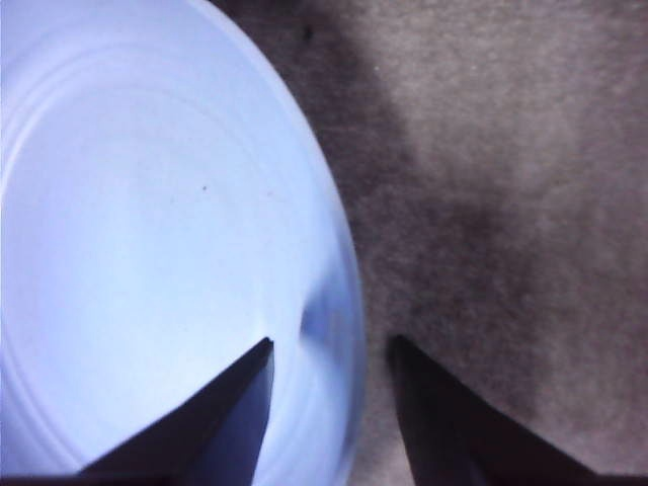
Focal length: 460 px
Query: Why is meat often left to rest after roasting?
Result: So it keeps its juices
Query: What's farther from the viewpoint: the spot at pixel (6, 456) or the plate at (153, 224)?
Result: the spot at pixel (6, 456)
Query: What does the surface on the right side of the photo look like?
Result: Mottled grey-brown, with darker patches
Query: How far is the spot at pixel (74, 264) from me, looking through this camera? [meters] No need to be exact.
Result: about 0.17 meters
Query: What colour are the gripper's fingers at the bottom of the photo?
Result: Black or very dark
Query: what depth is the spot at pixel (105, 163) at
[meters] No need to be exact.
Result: about 0.16 meters
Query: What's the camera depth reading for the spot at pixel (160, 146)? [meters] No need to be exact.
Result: about 0.15 meters
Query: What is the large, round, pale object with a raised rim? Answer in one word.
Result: Plate
